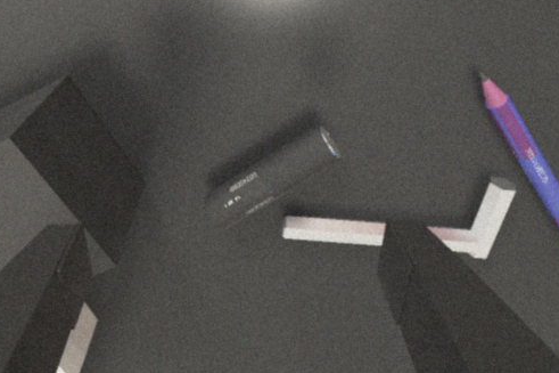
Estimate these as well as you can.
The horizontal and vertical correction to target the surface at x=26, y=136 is 5.5 cm left and 1.8 cm up.
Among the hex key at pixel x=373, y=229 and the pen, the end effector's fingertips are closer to the hex key.
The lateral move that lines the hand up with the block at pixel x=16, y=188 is 5.8 cm left.
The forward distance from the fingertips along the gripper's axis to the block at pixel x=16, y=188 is 1.8 cm.
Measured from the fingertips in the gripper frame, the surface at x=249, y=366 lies 0.6 cm right, 12.9 cm down and 6.0 cm forward.
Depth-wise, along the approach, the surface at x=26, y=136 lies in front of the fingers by 2.4 cm.
